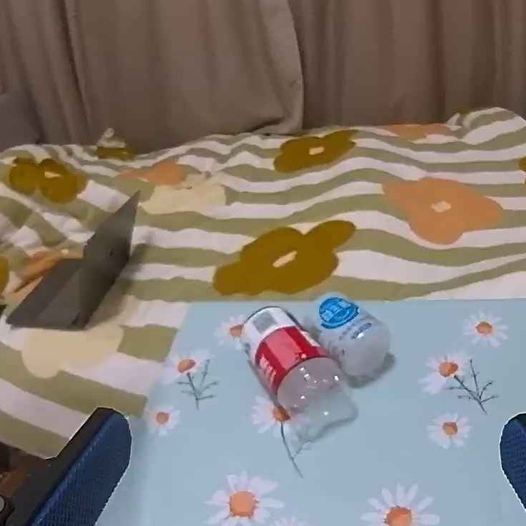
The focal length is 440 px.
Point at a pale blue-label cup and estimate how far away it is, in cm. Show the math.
Position in the image: (353, 335)
Edge pixels: (320, 301), (381, 367)
Span in pixels = √((381 - 320)² + (367 - 301)²) = 90 px
Actual span ≈ 9.2 cm
Distance from the camera = focal length × actual span / span in pixels = 440 × 9.2 / 90 = 45.0 cm
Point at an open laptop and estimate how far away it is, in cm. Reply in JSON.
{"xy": [86, 280], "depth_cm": 78.2}
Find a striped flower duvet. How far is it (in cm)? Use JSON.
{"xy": [321, 208], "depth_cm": 102.9}
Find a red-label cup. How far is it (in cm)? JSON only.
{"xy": [296, 369], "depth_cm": 39.0}
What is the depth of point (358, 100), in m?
1.541
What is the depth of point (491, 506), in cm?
32.2
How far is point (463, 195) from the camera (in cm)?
107.0
